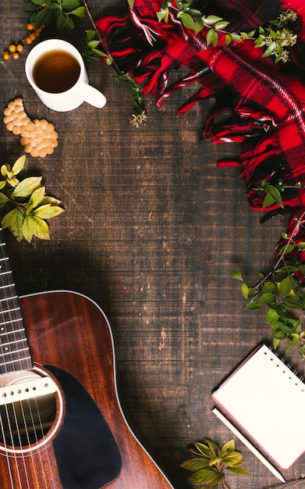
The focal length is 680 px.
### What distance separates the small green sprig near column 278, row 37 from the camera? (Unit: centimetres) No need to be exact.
About 98 cm.

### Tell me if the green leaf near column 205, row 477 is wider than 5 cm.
No.

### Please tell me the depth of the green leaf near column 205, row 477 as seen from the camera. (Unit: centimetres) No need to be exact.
About 104 cm.

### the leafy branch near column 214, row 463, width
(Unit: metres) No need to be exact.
About 0.09 m.

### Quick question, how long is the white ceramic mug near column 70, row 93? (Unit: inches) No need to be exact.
About 5 in.

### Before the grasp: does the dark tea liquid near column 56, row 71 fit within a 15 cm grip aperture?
Yes.

